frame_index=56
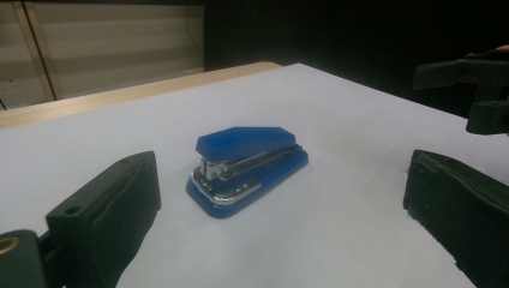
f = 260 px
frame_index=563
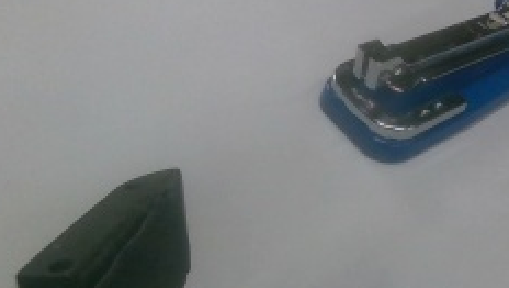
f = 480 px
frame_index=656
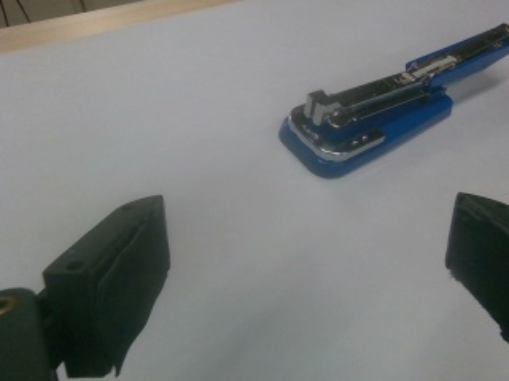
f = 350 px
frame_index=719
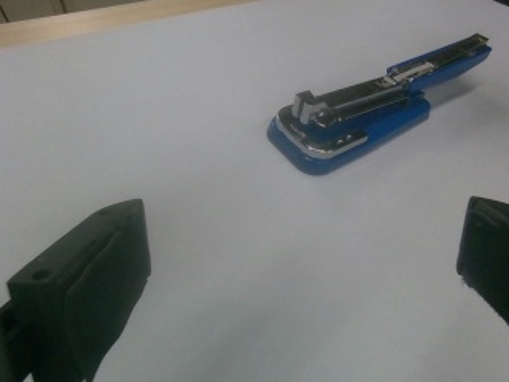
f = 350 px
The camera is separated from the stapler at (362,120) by 23.7 cm.
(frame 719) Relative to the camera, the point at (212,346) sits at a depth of 15.1 cm.
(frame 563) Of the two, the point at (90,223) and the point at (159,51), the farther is the point at (159,51).
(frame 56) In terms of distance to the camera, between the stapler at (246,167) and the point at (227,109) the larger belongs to the point at (227,109).
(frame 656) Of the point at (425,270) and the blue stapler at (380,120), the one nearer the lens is the point at (425,270).
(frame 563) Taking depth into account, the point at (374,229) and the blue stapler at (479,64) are 10.2 cm apart.
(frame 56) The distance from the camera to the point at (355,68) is 81.1 cm.
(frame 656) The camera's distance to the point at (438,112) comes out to 24.5 cm.
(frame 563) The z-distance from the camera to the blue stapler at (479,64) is 21.9 cm.
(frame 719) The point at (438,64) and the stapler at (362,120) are 9.4 cm apart.
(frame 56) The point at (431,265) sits 20.2 cm from the camera.
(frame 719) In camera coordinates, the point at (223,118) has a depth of 25.7 cm.
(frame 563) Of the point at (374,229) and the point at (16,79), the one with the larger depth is the point at (16,79).
